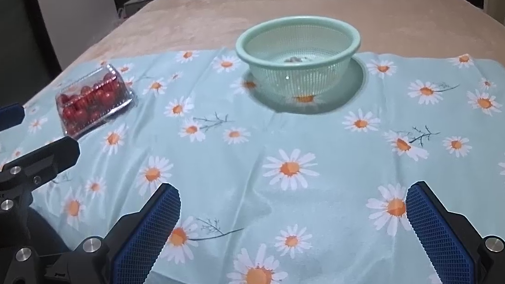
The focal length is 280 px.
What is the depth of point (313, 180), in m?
0.314
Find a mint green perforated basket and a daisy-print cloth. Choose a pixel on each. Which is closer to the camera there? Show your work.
Mint green perforated basket: at (311, 48), depth ≈ 56.1 cm
Daisy-print cloth: at (293, 243), depth ≈ 26.2 cm
Depths: 26.2 < 56.1
Closer to the camera: daisy-print cloth
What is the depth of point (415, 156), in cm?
32.2
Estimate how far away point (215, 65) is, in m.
0.552
